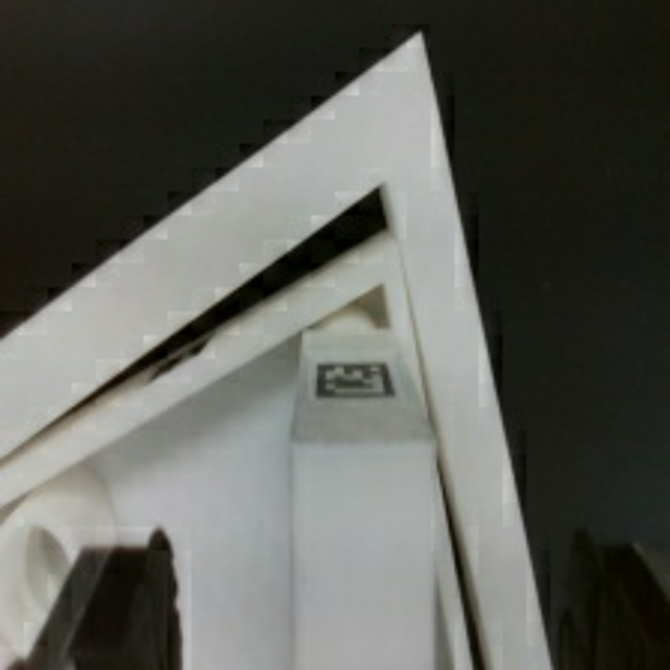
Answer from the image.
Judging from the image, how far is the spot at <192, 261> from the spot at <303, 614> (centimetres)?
8.2 centimetres
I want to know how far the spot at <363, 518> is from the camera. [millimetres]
102 millimetres
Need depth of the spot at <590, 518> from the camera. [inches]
7.9 inches
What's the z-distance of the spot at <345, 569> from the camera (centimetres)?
10.3 centimetres
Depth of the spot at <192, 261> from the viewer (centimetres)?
15.7 centimetres
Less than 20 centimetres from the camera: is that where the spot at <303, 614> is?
yes
